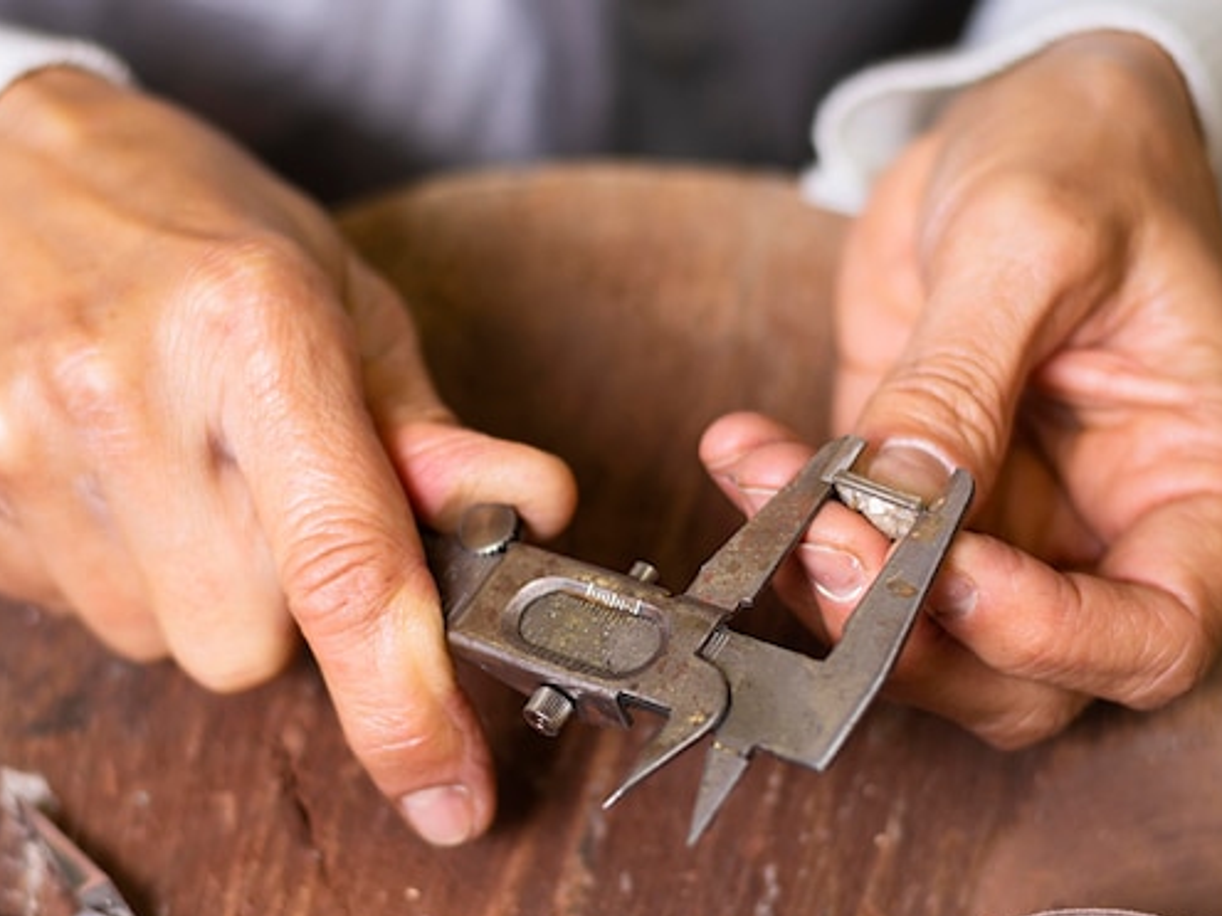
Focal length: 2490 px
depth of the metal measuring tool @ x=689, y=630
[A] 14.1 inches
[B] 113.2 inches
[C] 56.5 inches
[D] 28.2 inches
A
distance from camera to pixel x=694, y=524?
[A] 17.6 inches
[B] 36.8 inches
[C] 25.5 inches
A
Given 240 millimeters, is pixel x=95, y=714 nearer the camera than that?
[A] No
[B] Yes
A
